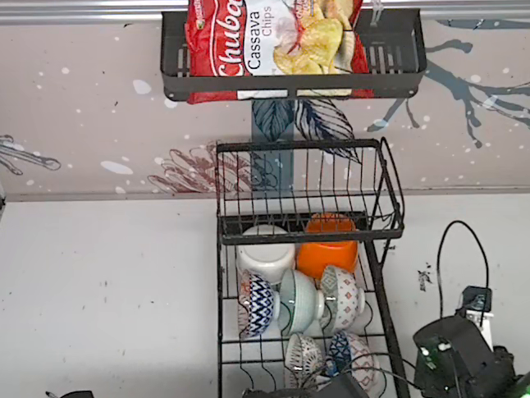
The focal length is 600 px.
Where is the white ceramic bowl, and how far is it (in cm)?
(267, 251), 104.2 cm
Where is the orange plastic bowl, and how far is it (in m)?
(312, 258), 1.053 m
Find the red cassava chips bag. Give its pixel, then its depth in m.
(234, 29), 0.894 m
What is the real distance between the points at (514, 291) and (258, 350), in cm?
48.5
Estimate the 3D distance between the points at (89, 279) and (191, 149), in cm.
32.8
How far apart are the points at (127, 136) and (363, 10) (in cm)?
51.1
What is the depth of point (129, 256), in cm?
113.9
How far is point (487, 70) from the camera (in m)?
1.073
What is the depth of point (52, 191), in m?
1.266
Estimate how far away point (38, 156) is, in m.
1.203
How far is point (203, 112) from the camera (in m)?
1.147
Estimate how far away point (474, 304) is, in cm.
71.4
